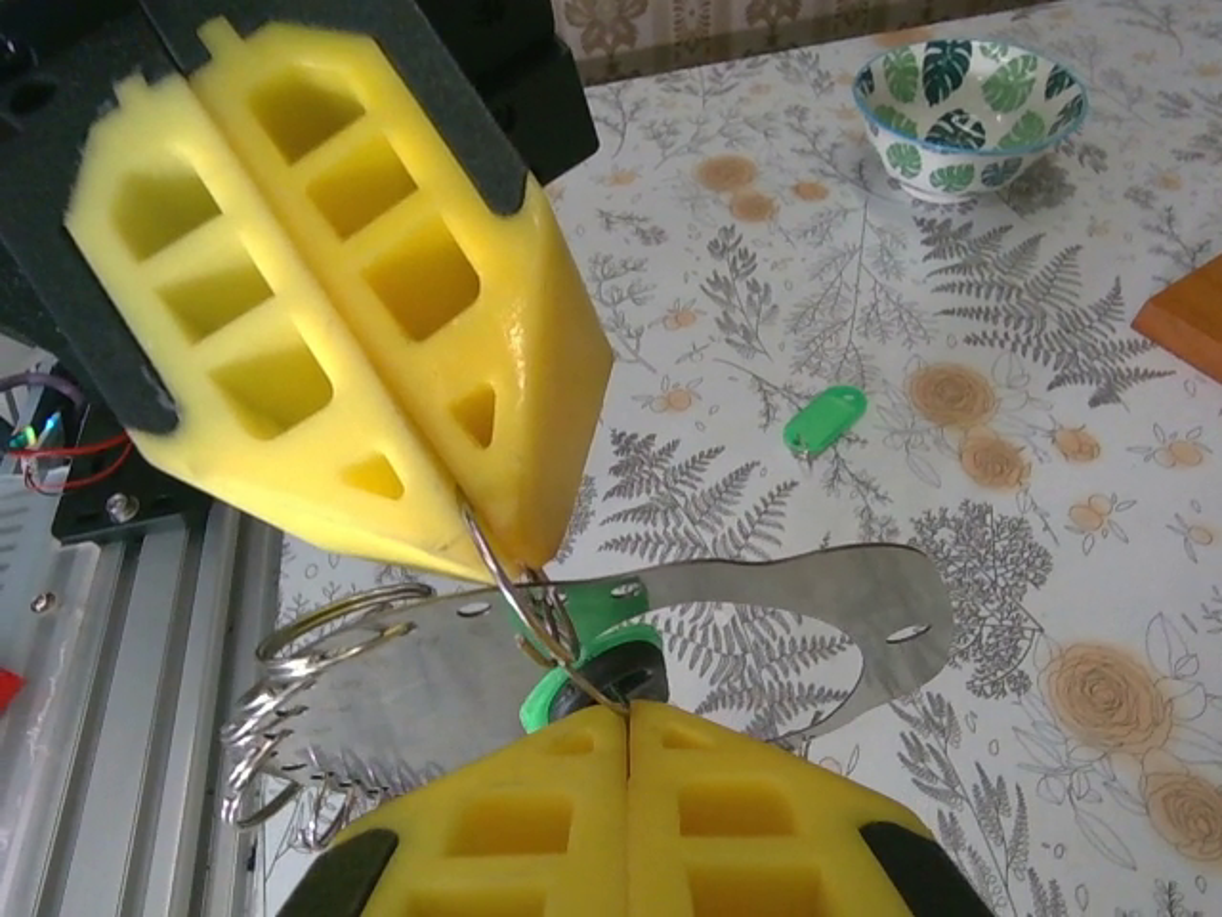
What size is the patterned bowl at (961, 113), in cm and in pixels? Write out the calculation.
Physical span ≈ 12.1 cm
Edges: (871, 138), (1082, 83)
Apparent span = √((1082 - 871)² + (138 - 83)²) = 218 px
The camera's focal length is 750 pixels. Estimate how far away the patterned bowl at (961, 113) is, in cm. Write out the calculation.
Distance from the camera = focal length × physical span / apparent span = 750 × 12.1 / 218 = 41.6 cm
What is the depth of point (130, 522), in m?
0.341
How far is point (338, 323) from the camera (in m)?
0.077
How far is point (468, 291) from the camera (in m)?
0.084
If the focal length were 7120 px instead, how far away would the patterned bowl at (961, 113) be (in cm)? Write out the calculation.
Distance from the camera = focal length × physical span / apparent span = 7120 × 12.1 / 218 = 395.2 cm
